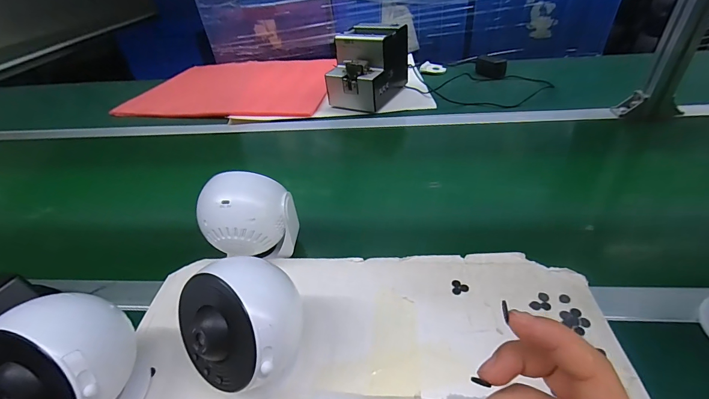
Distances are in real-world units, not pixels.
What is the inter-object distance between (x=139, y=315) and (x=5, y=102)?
4.352ft

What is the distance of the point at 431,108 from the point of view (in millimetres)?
779

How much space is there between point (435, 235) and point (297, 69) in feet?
2.41

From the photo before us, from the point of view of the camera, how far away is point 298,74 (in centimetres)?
102.4

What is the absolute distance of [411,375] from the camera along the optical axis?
31.6cm

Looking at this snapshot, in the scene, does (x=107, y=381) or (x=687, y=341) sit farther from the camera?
(x=687, y=341)

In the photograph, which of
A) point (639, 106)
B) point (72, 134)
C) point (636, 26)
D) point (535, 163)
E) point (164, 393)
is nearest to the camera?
point (164, 393)

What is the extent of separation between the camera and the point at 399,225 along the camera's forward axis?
1264mm

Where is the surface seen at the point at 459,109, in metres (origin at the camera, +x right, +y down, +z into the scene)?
(0.235, -0.201, 0.764)

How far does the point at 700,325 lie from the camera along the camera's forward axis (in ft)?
1.11

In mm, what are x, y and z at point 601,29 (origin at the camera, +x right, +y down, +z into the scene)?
(740, -508, 1024)

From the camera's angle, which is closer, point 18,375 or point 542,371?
point 542,371

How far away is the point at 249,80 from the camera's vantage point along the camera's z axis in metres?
1.04

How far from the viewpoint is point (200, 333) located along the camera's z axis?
0.27 metres

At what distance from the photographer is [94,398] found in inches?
10.17

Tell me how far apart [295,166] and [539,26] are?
905mm

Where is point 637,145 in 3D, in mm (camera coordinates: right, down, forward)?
(593, -113, 716)

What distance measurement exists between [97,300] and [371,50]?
670mm

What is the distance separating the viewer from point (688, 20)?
576 mm

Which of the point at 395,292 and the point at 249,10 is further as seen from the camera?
the point at 249,10

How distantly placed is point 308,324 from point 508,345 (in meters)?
0.23

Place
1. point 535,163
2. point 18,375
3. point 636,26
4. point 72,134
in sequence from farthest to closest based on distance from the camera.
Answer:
point 636,26
point 535,163
point 72,134
point 18,375

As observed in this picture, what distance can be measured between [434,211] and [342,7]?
2.403 feet
